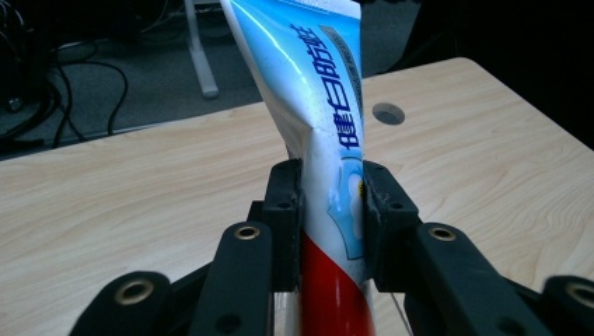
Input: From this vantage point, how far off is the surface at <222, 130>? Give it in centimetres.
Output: The depth is 39.4 cm.
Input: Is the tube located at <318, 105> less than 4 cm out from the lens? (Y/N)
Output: N
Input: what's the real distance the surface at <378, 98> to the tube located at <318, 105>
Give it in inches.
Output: Roughly 15.9 in in a straight line.
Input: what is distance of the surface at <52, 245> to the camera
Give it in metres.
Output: I'd estimate 0.285 m.
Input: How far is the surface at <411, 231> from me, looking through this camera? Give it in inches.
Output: 3.0 in from the camera.
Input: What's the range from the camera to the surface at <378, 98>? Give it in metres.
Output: About 0.467 m from the camera.
